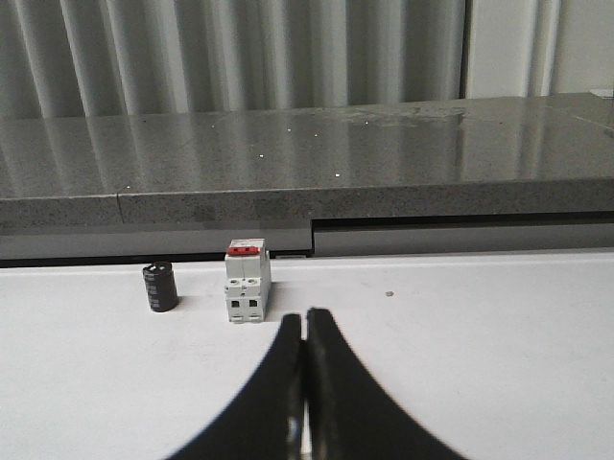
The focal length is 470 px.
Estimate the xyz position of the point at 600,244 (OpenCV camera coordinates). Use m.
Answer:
(0.352, 0.031, 0.567)

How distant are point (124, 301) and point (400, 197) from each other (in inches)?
12.93

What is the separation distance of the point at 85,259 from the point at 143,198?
131 millimetres

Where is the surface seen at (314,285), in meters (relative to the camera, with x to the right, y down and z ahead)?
(0.011, 0.075, 0.529)

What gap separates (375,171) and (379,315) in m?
0.202

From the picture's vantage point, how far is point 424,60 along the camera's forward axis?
3.506 ft

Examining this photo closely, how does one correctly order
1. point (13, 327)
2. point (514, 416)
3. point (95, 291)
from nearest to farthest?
1. point (514, 416)
2. point (13, 327)
3. point (95, 291)

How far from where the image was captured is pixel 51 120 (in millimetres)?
1111

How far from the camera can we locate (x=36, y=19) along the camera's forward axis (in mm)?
1076

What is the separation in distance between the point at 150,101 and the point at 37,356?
82.5cm

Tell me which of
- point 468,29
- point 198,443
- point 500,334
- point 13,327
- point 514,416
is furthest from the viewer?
point 468,29

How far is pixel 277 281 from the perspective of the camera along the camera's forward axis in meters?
0.541

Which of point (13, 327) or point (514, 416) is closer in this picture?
point (514, 416)

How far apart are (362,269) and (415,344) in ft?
0.476

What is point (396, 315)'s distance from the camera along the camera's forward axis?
0.465m

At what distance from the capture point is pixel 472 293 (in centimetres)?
49.3

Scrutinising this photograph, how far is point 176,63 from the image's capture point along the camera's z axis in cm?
108.8

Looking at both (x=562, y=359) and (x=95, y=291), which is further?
(x=95, y=291)

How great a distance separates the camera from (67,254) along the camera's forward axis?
60.7 cm

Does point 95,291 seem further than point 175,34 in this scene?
No

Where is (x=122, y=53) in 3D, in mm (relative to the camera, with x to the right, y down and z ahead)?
(-414, -378, 1085)

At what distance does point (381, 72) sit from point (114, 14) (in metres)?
0.606

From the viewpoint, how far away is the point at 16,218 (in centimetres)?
57.3
